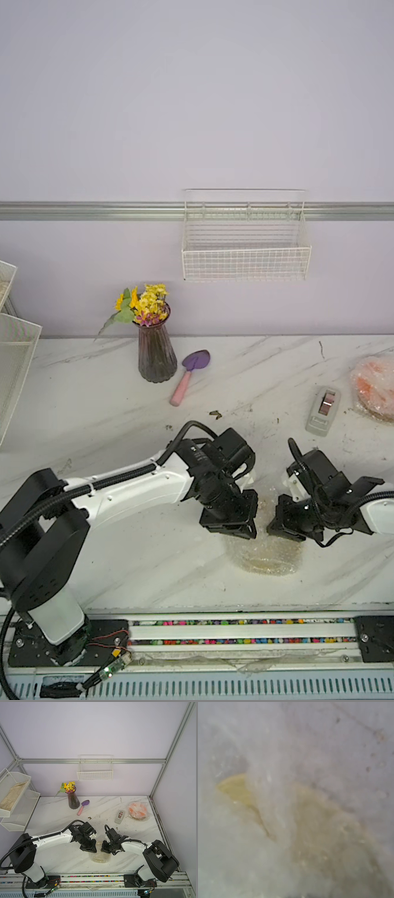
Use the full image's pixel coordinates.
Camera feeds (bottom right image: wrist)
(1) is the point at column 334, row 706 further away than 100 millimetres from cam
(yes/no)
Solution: no
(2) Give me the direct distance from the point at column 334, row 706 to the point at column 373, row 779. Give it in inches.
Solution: about 1.2 inches
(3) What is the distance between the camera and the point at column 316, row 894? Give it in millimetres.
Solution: about 69 millimetres
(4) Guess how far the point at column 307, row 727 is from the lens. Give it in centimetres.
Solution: about 6.9 centimetres
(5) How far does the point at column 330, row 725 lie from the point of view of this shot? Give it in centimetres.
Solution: about 6.4 centimetres
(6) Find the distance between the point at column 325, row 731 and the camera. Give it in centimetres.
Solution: about 6.6 centimetres
